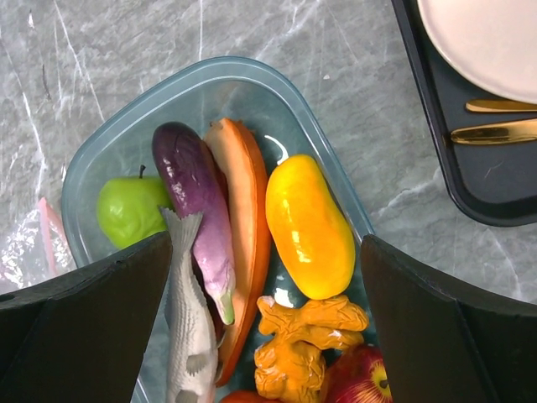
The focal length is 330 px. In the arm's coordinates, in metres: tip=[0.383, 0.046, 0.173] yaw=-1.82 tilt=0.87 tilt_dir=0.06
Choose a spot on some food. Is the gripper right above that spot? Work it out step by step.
Food: at (306, 222)
Spot straight below the gripper: (319, 215)
Offset right in the picture ≈ -0.010 m
Offset up in the picture ≈ -0.006 m
Picture right, in the arm's axes = (cos(yaw), sin(yaw)) = (cos(-1.82), sin(-1.82)) = (-0.247, -0.969)
Picture up, in the arm's axes = (-sin(yaw), cos(yaw)) = (0.969, -0.247)
Move = offset right * picture right + offset up * picture up = -0.010 * (-0.247, -0.969) + (-0.006) * (0.969, -0.247) = (-0.003, 0.011) m
New position = tip + move = (0.383, 0.046) + (-0.003, 0.011) = (0.380, 0.057) m
Length of the move = sqrt((-0.003)^2 + 0.011^2) = 0.011 m
Lined up (within 0.02 m)? 0.011 < 0.02, so yes
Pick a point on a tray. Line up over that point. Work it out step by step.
Tray: at (252, 63)
Spot straight below the gripper: (319, 215)
Offset right in the picture ≈ -0.042 m
Offset up in the picture ≈ 0.109 m
Picture right, in the arm's axes = (cos(yaw), sin(yaw)) = (cos(-1.82), sin(-1.82)) = (-0.247, -0.969)
Picture up, in the arm's axes = (-sin(yaw), cos(yaw)) = (0.969, -0.247)
Move = offset right * picture right + offset up * picture up = -0.042 * (-0.247, -0.969) + 0.109 * (0.969, -0.247) = (0.116, 0.014) m
New position = tip + move = (0.383, 0.046) + (0.116, 0.014) = (0.499, 0.060) m
Length of the move = sqrt(0.116^2 + 0.014^2) = 0.117 m
Already lined up (within 0.02 m)? 0.117 >= 0.02, so no
